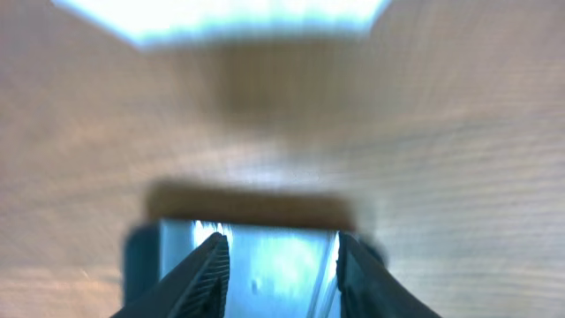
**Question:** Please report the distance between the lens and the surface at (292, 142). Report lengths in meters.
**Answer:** roughly 0.230 m

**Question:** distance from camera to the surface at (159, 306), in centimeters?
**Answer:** roughly 6.4 cm

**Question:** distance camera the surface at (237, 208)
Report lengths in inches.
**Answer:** roughly 9.3 in

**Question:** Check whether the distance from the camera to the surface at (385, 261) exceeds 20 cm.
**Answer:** yep

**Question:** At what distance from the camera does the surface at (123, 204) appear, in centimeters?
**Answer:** roughly 23.7 cm

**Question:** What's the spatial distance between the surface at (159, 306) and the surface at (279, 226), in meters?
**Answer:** roughly 0.176 m

